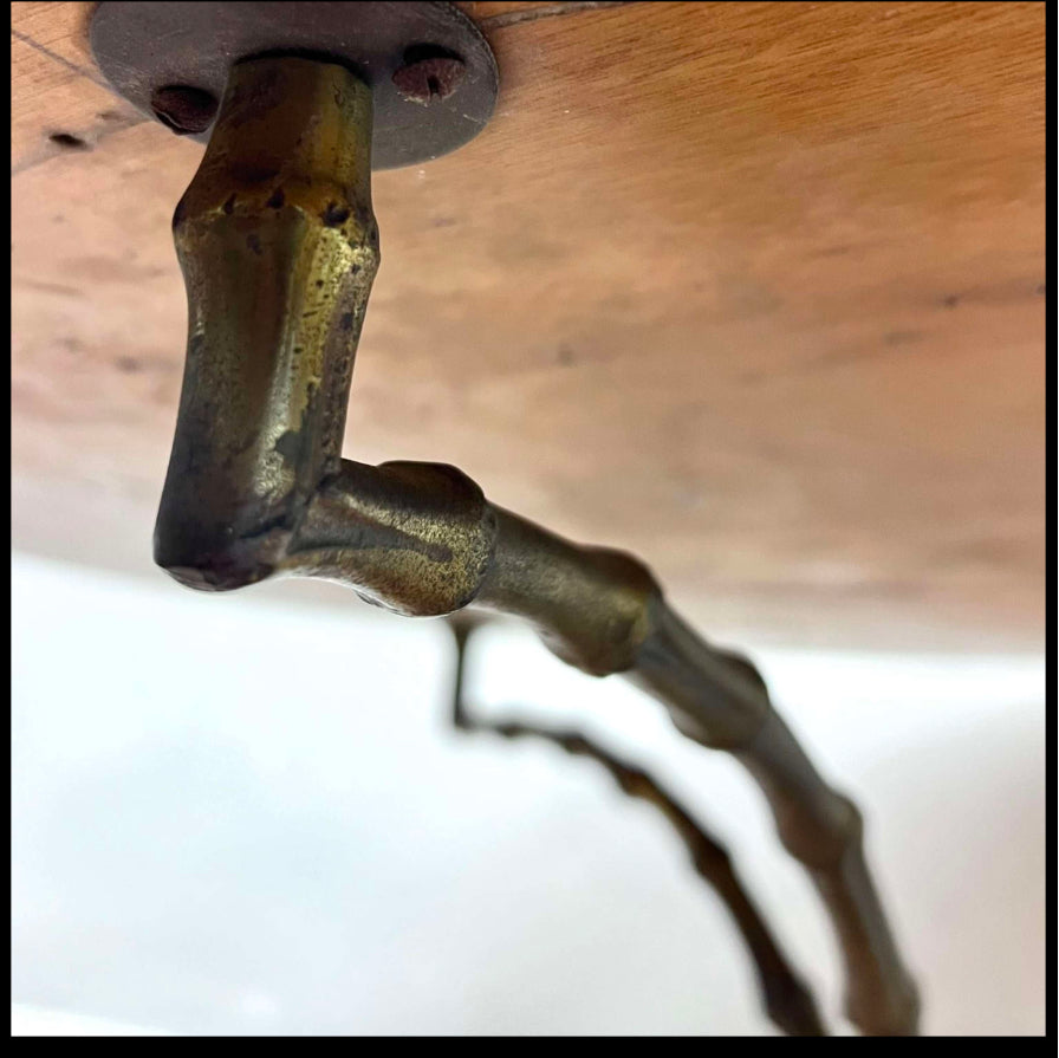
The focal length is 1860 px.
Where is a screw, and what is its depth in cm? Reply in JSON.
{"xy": [429, 78], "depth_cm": 17.7}
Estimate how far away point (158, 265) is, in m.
0.246
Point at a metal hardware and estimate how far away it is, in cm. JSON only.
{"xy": [424, 515], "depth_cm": 18.4}
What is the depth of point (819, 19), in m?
0.172
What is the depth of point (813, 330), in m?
0.260
